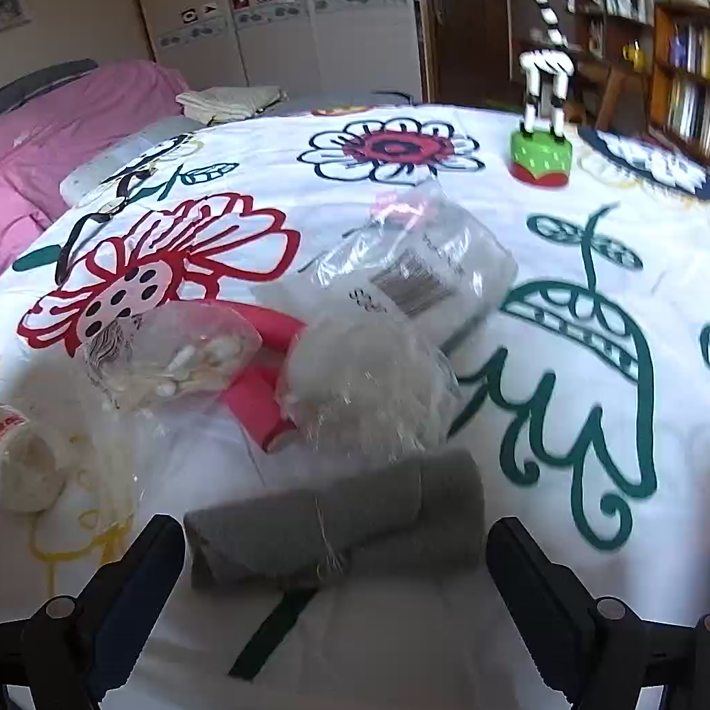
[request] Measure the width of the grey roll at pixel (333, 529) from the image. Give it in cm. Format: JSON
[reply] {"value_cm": 2.8}
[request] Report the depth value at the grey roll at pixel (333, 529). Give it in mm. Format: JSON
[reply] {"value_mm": 105}
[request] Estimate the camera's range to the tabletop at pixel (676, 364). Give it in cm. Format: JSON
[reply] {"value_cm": 13.8}
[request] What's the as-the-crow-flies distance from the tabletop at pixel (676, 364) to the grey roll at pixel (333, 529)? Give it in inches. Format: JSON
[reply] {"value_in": 6.3}
